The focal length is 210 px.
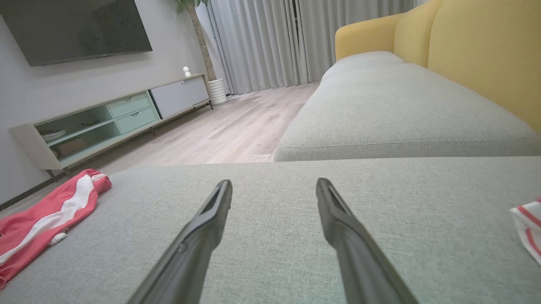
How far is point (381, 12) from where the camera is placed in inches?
105.75

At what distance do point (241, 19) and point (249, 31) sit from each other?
21.0 cm

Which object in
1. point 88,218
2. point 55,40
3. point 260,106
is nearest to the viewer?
point 88,218

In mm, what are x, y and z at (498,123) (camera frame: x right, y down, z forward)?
(449, -91, 389)

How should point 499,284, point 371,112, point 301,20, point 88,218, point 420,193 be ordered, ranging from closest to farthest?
point 499,284 < point 420,193 < point 88,218 < point 371,112 < point 301,20

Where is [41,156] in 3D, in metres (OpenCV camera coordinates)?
(-1.680, -0.095, 1.447)

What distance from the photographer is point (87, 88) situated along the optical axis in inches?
74.35

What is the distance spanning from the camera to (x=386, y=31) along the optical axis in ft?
6.725

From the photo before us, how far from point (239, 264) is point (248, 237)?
3.1 centimetres

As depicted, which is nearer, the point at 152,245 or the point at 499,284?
the point at 499,284

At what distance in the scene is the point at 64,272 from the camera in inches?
8.78

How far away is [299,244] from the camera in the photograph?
19.0 cm

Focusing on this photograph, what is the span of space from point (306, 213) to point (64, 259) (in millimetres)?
300

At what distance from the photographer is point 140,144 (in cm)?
214.0

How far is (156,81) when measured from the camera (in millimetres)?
2565

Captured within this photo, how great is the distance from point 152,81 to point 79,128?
1.081 meters

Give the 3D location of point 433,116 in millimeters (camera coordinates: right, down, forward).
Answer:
(356, -115, 444)

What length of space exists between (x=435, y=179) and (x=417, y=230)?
0.101 metres

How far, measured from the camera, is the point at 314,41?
3119 mm

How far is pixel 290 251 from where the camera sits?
185 mm

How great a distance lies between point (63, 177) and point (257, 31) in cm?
318.0

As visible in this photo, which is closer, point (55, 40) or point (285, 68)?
point (55, 40)
